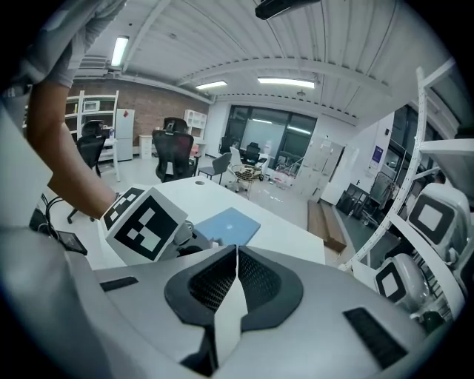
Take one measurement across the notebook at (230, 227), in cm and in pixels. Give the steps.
Actual size: about 16.7 cm
Edges: (207, 218), (252, 237)
Apparent size = sqrt((252 - 207)^2 + (237 - 218)^2) = 49 px
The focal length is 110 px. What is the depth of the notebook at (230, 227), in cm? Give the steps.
Depth = focal length * actual size / apparent size = 110 * 16.7 / 49 = 37.5 cm
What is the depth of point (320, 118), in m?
2.539
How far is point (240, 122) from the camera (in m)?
4.259
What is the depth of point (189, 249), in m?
0.160
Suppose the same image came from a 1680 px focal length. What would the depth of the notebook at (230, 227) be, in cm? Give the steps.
Depth = focal length * actual size / apparent size = 1680 * 16.7 / 49 = 572.6 cm
